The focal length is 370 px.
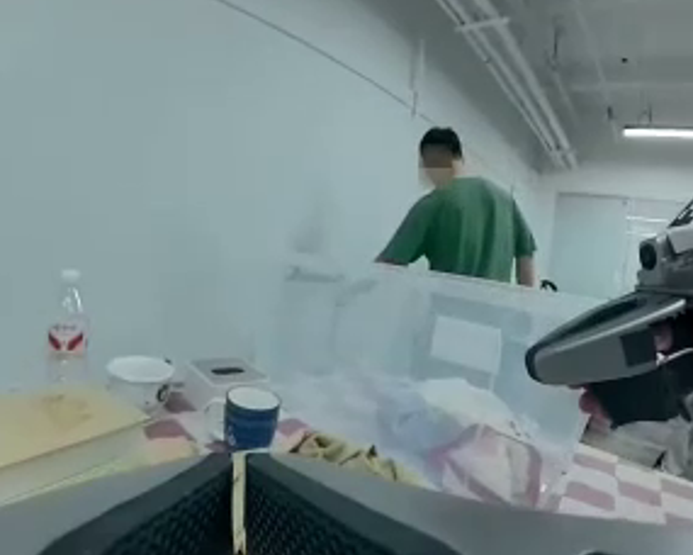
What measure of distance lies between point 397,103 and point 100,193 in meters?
2.051

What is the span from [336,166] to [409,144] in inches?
32.59

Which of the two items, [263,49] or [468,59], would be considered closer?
[263,49]

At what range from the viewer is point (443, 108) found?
2991mm

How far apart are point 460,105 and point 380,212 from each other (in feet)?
5.281

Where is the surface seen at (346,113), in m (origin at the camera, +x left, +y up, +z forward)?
(-0.031, 0.948, 2.073)

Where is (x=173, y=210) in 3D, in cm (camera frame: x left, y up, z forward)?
(67.5, 27.4, 133.7)

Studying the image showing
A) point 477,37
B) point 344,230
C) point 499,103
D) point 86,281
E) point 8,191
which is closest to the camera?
point 8,191

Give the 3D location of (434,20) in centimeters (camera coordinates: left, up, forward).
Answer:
(-83.5, 210.7, 281.0)

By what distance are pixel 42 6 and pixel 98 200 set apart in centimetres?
75.4

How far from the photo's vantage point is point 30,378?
96.7 cm

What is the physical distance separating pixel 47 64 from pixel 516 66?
341.3 centimetres

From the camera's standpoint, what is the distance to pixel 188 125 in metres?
1.335

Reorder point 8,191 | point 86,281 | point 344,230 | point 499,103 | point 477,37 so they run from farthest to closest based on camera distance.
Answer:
point 499,103, point 477,37, point 344,230, point 86,281, point 8,191

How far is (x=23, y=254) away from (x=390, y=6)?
8.999 feet

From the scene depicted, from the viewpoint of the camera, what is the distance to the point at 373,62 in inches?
87.83

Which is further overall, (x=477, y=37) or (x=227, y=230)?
(x=477, y=37)

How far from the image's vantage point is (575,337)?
227 mm

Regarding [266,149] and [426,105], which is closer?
[266,149]

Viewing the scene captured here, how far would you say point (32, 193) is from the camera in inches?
35.61

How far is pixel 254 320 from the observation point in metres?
1.750

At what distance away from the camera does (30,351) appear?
0.959 meters

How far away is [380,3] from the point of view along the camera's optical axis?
2.257m
